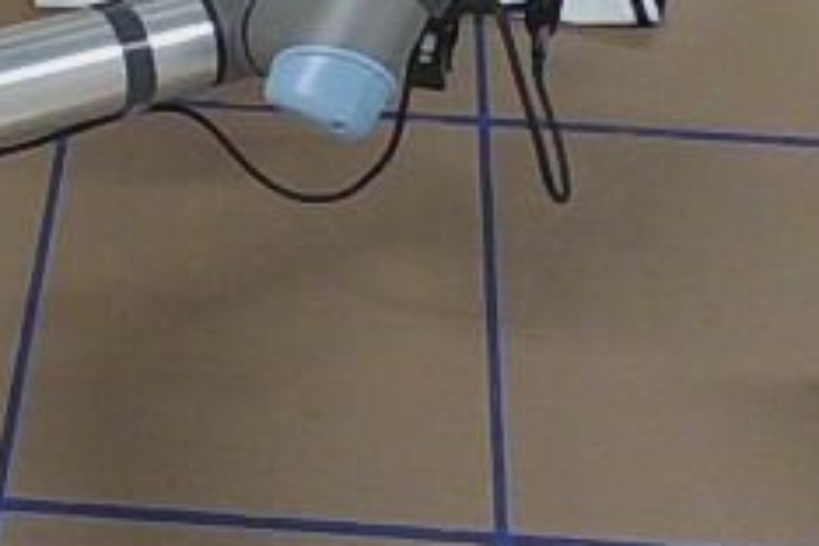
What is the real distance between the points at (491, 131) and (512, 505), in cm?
36.6
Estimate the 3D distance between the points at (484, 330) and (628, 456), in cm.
15.3
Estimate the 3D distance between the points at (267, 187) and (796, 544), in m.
0.521
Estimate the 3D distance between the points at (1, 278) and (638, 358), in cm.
55.2
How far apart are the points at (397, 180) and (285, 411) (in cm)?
25.4
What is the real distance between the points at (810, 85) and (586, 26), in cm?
22.1
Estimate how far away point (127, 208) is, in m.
1.181
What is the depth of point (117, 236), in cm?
116.0
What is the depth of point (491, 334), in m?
1.108
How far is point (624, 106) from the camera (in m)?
1.247
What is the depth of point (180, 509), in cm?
101.6
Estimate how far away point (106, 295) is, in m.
1.126
